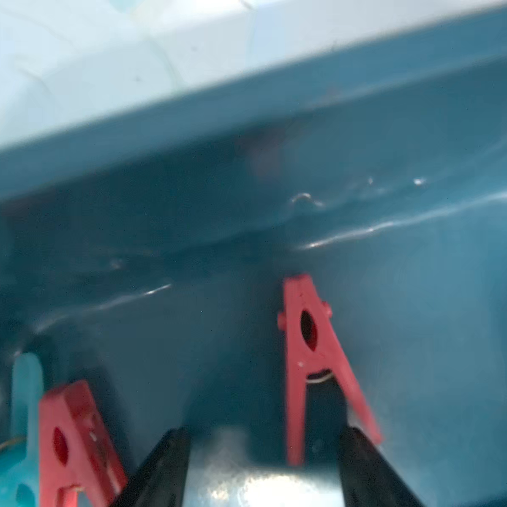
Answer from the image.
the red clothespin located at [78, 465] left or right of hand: left
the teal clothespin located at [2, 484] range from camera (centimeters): 8
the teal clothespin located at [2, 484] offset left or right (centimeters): 8 to the left
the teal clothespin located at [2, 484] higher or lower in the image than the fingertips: lower
